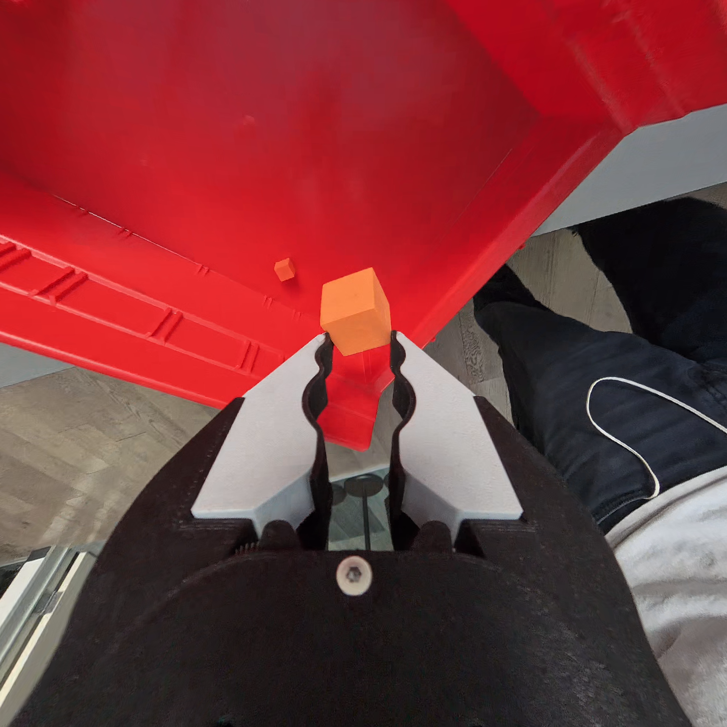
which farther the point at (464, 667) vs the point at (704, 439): point at (704, 439)
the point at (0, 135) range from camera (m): 0.160
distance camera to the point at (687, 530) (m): 0.284
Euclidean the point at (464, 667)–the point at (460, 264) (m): 0.185
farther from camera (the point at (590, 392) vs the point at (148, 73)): point at (590, 392)
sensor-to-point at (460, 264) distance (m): 0.188
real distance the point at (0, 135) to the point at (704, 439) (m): 0.598
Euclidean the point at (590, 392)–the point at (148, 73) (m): 0.510
